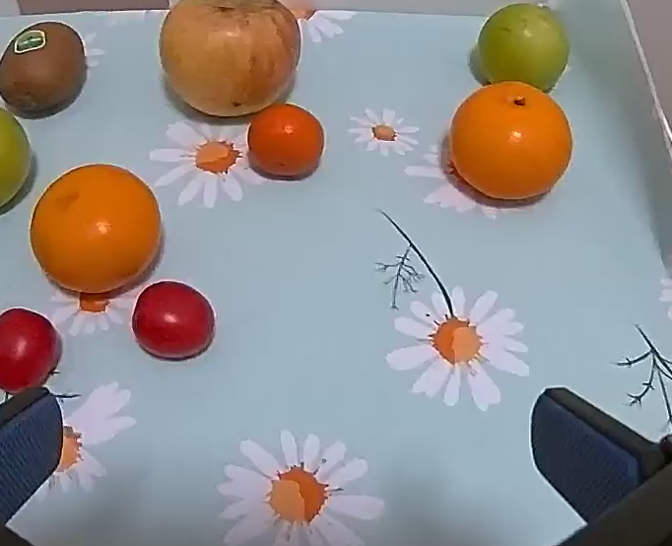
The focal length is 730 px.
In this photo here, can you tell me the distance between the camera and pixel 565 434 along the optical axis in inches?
4.62

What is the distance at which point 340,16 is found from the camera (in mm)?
447

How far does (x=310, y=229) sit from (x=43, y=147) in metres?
0.157

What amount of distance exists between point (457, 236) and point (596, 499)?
0.841ft

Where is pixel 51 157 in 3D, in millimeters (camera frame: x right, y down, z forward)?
(-153, -61, 373)

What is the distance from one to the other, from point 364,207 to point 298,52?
89mm

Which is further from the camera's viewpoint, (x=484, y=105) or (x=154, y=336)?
(x=484, y=105)

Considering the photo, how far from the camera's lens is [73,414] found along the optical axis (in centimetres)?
29.3

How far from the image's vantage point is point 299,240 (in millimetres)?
351

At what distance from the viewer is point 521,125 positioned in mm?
339

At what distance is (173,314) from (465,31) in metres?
0.272

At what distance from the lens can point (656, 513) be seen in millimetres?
72

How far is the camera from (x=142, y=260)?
31.3cm

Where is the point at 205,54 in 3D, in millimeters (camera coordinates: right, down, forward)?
(-64, -108, 349)

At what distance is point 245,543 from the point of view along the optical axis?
26.8cm

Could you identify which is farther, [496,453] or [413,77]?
[413,77]

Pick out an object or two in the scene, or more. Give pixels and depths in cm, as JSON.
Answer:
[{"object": "large yellow apple", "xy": [230, 49], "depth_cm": 34.8}, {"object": "kiwi", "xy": [40, 64], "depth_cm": 36.8}]

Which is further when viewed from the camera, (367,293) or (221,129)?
(221,129)
